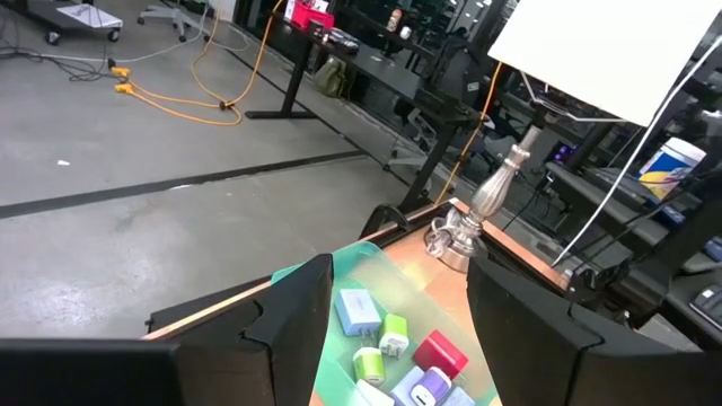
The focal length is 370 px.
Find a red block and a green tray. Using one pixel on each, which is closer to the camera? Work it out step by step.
Red block: pixel (437, 354), depth ≈ 44.2 cm
Green tray: pixel (364, 270), depth ≈ 55.7 cm
Compare the depths: 44.2 < 55.7
Closer: red block
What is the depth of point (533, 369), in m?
0.071
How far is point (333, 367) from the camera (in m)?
0.363
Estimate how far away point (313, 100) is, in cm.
364.8
